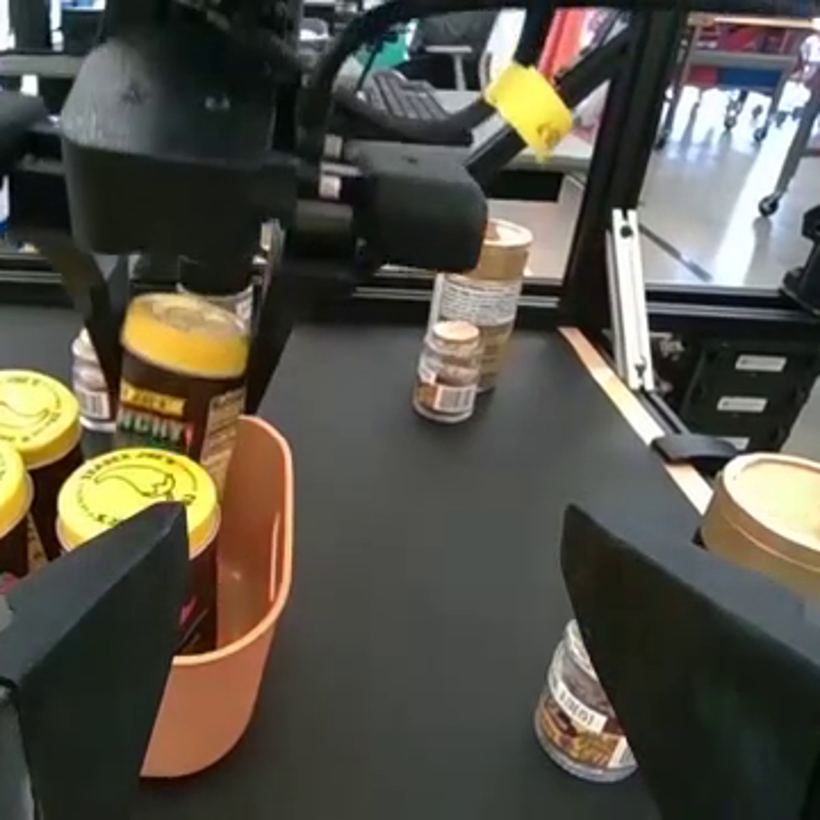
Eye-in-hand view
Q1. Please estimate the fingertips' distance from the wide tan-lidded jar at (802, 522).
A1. 7.9 inches

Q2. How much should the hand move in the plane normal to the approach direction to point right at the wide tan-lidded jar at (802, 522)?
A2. right: 6.0 inches and down: 2.3 inches

